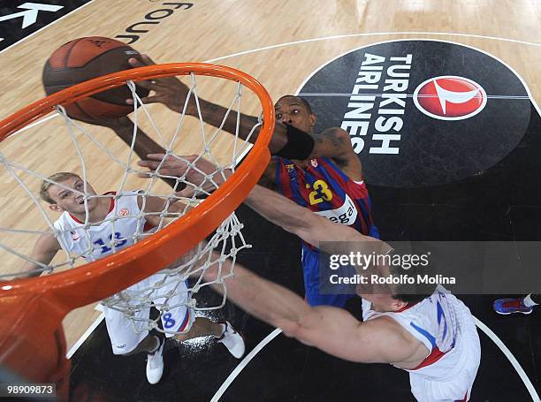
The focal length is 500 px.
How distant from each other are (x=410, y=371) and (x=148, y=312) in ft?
4.45

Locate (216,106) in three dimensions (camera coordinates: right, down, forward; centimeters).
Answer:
(-43, -76, 401)

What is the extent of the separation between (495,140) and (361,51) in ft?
6.34

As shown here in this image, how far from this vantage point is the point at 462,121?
4.21m

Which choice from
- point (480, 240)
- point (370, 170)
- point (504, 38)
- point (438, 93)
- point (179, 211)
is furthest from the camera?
point (504, 38)

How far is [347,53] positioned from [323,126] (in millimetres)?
1479

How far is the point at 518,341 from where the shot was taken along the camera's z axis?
8.59ft

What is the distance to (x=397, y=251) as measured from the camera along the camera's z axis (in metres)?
3.16

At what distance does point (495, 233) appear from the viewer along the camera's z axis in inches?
126

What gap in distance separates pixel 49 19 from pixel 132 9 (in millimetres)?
1119

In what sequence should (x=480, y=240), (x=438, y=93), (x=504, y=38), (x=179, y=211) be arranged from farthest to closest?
1. (x=504, y=38)
2. (x=438, y=93)
3. (x=480, y=240)
4. (x=179, y=211)

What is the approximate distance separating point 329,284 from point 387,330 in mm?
653

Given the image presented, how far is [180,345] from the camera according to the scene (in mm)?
2830

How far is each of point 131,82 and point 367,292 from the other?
1673mm

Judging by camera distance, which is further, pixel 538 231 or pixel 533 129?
pixel 533 129

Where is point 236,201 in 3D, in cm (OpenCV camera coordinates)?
(-10, 0, 152)

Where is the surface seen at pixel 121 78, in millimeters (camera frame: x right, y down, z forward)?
(-623, -514, 2100)

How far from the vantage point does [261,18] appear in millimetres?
6406

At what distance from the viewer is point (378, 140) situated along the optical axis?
4.08m

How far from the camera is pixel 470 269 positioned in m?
2.99

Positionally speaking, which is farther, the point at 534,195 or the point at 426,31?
the point at 426,31

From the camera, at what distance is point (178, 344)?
2.83 m

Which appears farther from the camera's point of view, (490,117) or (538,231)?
(490,117)
